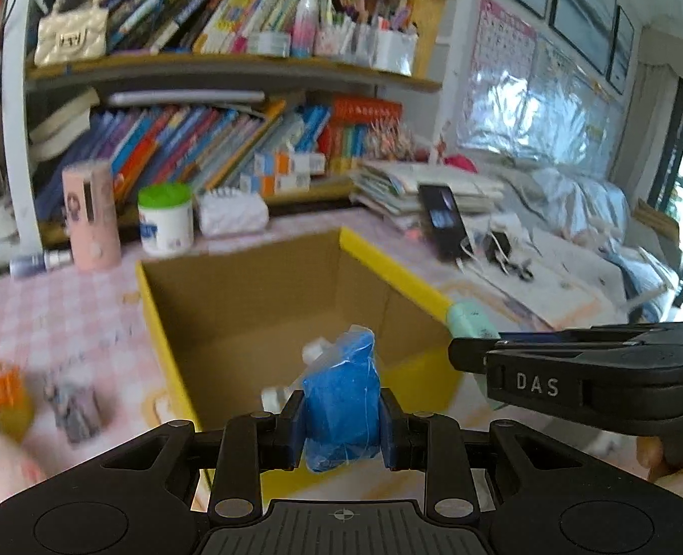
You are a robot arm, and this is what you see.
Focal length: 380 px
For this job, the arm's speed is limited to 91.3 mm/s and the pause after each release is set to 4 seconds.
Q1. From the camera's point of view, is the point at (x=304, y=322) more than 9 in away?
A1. Yep.

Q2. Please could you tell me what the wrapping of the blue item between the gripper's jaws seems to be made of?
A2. Thin, clear plastic.

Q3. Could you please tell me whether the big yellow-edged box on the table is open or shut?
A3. It is open.

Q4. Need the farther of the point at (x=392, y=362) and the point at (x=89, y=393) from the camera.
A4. The point at (x=392, y=362).

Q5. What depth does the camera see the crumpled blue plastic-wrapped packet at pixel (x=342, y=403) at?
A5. 4.9 in.

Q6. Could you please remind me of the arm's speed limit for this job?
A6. The arm's speed is limited to 91.3 mm/s for this job.

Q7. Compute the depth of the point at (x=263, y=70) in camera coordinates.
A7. 27.5 in.

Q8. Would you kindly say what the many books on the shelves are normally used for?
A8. They are normally used for reading and study.

